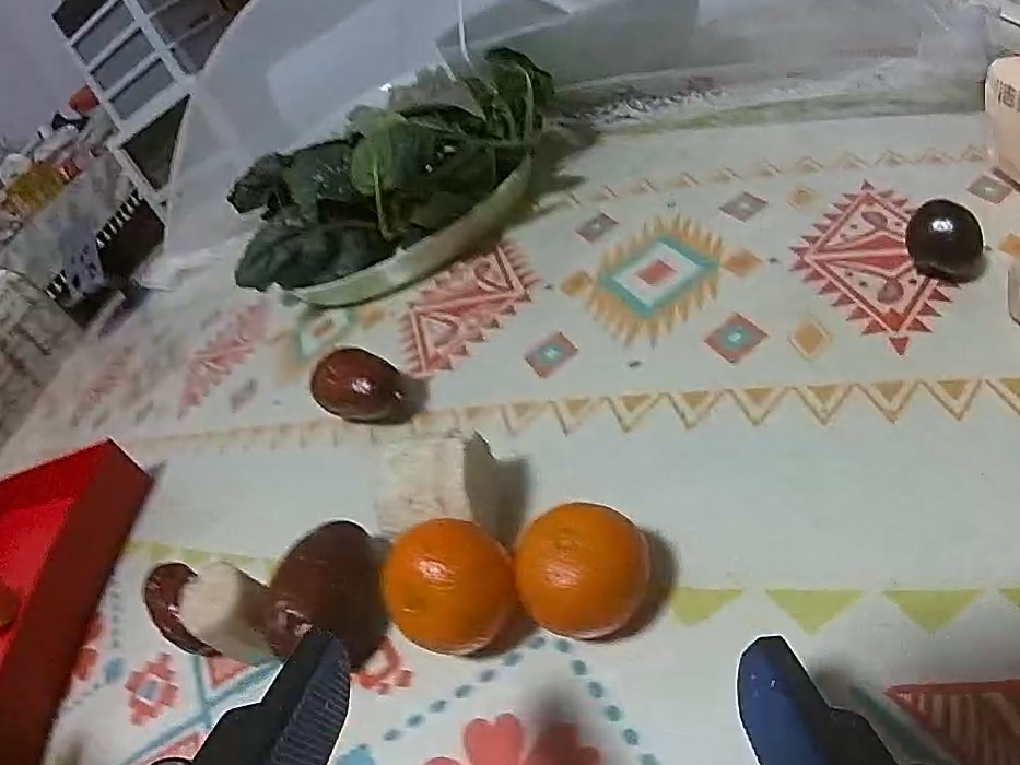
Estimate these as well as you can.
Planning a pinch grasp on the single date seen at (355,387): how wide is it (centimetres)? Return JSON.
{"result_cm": 2.9}
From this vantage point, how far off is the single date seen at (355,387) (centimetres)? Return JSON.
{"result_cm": 25.4}
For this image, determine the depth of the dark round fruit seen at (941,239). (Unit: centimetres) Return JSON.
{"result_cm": 19.0}
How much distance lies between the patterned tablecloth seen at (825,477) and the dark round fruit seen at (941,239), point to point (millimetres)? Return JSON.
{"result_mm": 99}
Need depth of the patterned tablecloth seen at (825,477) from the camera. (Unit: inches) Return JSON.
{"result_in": 7.0}
